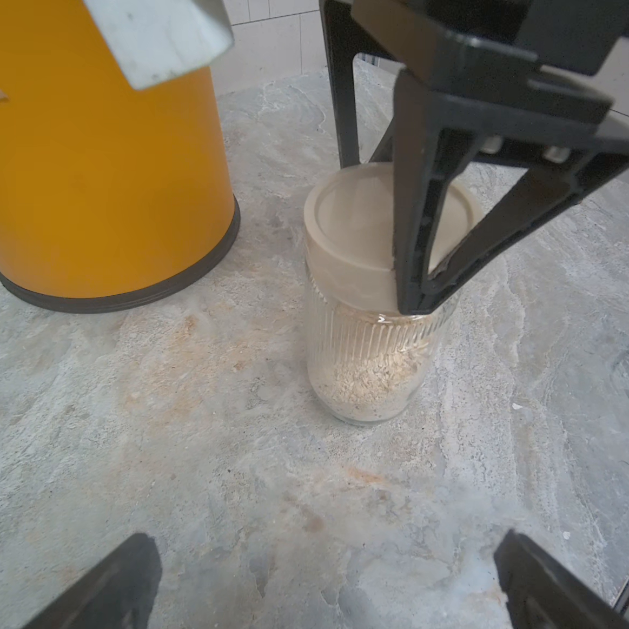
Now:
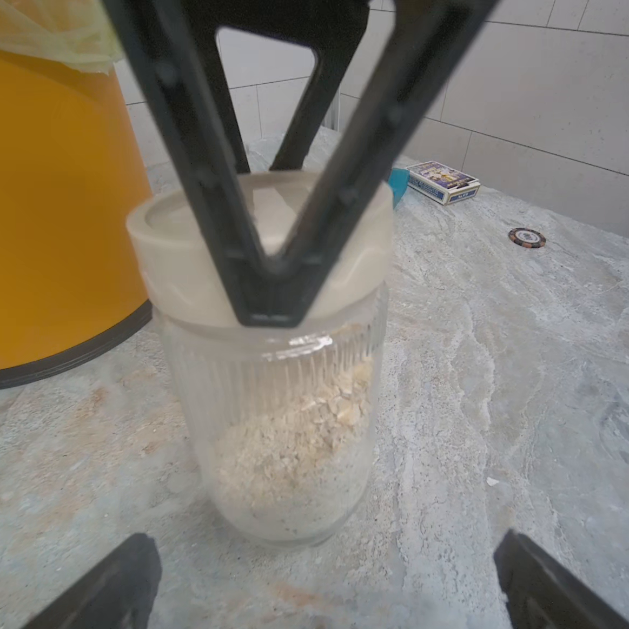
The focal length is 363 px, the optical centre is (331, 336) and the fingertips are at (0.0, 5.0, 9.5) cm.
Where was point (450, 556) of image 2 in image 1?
[481, 457]
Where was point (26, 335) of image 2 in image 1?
[131, 268]
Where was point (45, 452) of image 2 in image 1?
[157, 364]
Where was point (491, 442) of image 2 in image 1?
[518, 376]
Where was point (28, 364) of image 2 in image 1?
[128, 293]
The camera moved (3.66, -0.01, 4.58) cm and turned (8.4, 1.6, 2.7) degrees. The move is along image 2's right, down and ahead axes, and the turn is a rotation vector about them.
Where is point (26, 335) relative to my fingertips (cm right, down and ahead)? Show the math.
Same point in image 1: (131, 268)
Lens distortion: small
Without the rotation = (131, 268) rotated by (-8.4, -1.6, -2.7) degrees = (119, 331)
Disparity in x = 119 - 26 = 93 px
Pixels from centre = 119 - 331 = -212 px
Depth = (focal length * move right - pixels from centre * move ahead) / disparity = (363 * 3.66 - (-212) * 4.58) / 93 = (1328.58 - (-970.96)) / 93 = 2299.54 / 93 = 24.7 cm
Right of the camera = (x - centre x) * depth / focal length = (26 - 331) * 24.7 / 363 = -20.8 cm
Down from the camera = (y - centre y) * depth / focal length = (335 - 336) * 24.7 / 363 = -0.1 cm
From the fingertips = (right, down, depth) - fingertips = (-20.8, -0.1, 24.7) - (0.0, 5.0, 9.5) = (-20.8, -5.1, 15.2) cm
If I closed now, would that point be between the fingertips? no
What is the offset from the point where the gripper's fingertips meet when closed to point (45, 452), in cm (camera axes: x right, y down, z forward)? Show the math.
Same point in image 1: (157, 364)
Lens distortion: small
Without the rotation = (157, 364) rotated by (-8.4, -1.6, -2.7) degrees = (143, 428)
Disparity in x = 143 - 45 = 98 px
Pixels from centre = 143 - 331 = -188 px
Depth = (focal length * move right - pixels from centre * move ahead) / disparity = (363 * 3.66 - (-188) * 4.58) / 98 = (1328.58 - (-861.04)) / 98 = 2189.62 / 98 = 22.3 cm
Right of the camera ≈ -17.5 cm
Down from the camera ≈ 6.6 cm
From the fingertips = (right, down, depth) - fingertips = (-17.5, 6.6, 22.3) - (0.0, 5.0, 9.5) = (-17.5, 1.6, 12.8) cm
If I closed now, would that point be between the fingertips? no
